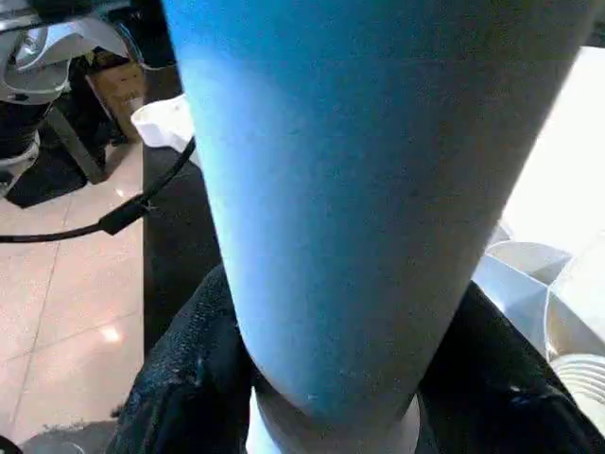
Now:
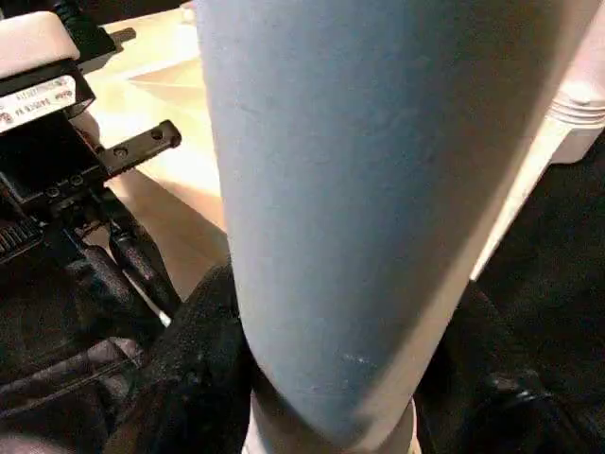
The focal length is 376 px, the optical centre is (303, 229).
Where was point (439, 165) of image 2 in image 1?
on the gripper
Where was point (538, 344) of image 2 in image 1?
out of view
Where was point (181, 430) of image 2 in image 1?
on the gripper
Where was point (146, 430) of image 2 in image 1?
on the gripper
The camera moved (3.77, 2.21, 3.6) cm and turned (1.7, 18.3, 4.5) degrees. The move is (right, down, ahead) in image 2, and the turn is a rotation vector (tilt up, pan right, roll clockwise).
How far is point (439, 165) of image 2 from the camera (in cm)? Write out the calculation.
Match in image 1: it moves with the camera, so can't triangulate
Depth ~ 4.2 cm
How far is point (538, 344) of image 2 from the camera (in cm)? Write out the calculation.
Match in image 1: out of view, so can't triangulate
Depth ~ 20.1 cm
